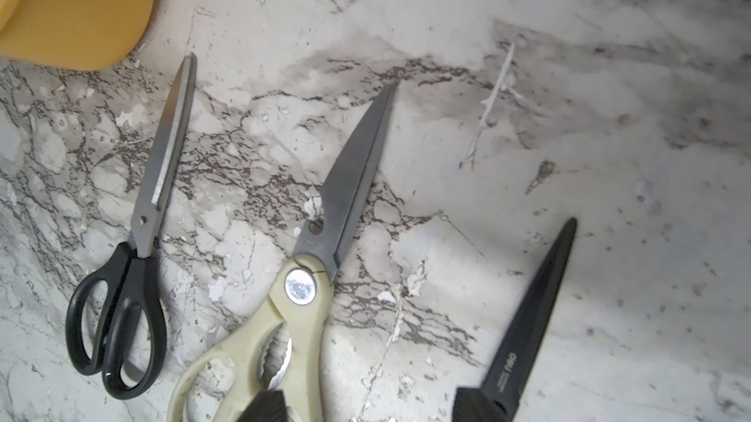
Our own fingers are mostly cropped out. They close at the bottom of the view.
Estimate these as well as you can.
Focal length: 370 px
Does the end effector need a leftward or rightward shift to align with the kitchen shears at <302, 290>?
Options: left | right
left
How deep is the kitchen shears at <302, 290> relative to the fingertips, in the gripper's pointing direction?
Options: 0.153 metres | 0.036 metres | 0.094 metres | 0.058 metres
0.058 metres
